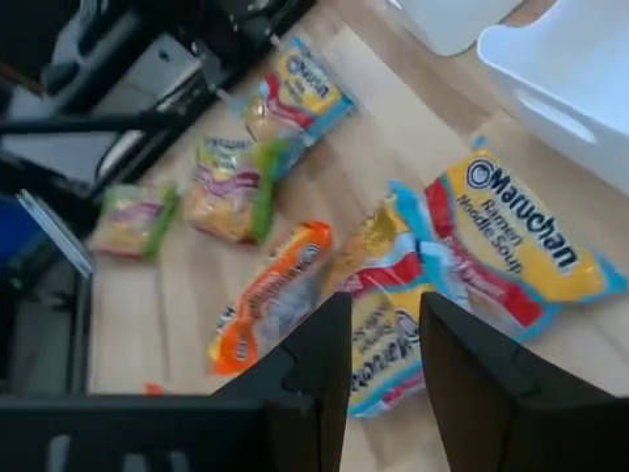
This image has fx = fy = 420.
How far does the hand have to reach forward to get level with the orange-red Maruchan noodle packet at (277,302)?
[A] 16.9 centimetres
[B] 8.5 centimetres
[A] 16.9 centimetres
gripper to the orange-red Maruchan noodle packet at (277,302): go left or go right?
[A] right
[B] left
[B] left
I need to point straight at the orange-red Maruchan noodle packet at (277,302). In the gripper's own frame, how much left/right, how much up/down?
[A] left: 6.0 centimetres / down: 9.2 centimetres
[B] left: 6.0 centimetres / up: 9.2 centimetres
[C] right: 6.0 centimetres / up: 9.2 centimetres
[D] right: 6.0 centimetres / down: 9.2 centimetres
[A] left: 6.0 centimetres / down: 9.2 centimetres
